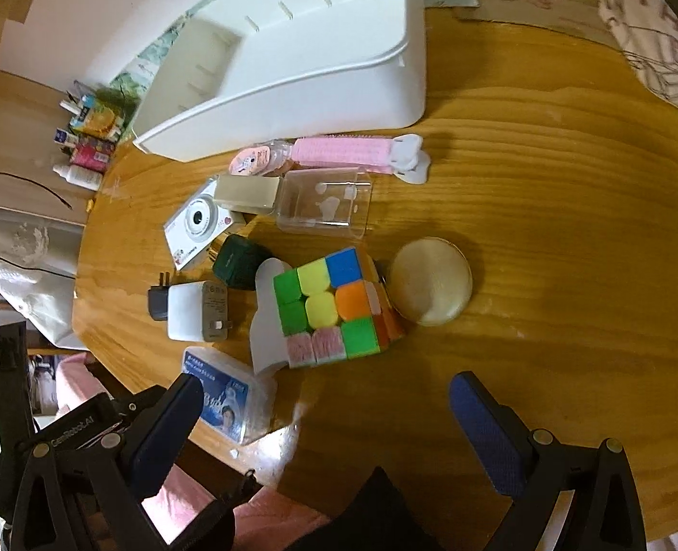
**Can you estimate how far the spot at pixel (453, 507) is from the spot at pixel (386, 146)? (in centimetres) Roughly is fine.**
25

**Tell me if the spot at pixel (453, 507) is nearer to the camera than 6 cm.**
No.

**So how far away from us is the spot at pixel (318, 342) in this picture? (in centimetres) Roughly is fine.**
15

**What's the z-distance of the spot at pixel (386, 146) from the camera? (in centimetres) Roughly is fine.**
18

